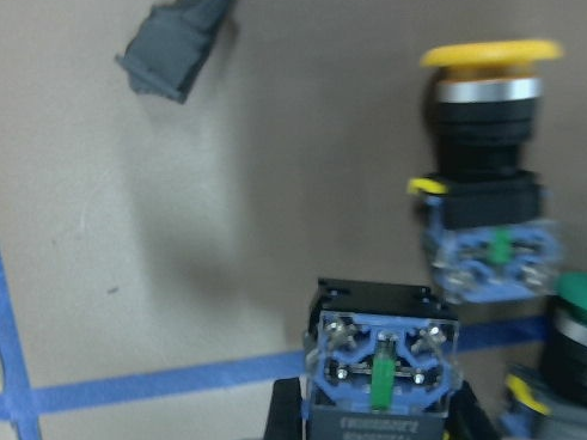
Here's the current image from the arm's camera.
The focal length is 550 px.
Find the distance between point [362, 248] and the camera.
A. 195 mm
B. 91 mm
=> A
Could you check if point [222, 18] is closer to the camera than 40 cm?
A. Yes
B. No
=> A
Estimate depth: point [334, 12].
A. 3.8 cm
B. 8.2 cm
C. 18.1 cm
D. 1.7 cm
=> C
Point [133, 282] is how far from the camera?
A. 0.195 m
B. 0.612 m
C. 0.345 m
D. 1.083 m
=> A
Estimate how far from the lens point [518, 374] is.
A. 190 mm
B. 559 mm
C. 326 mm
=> A
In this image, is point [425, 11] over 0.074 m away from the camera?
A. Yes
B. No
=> A
